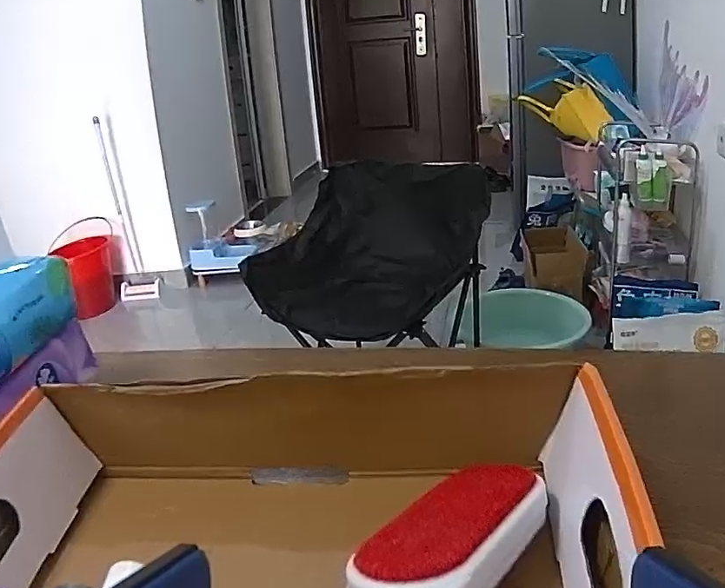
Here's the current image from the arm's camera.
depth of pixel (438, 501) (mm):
279
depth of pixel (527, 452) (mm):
347
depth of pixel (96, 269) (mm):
2730
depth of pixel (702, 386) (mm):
416
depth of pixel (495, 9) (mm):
4146
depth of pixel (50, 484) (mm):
343
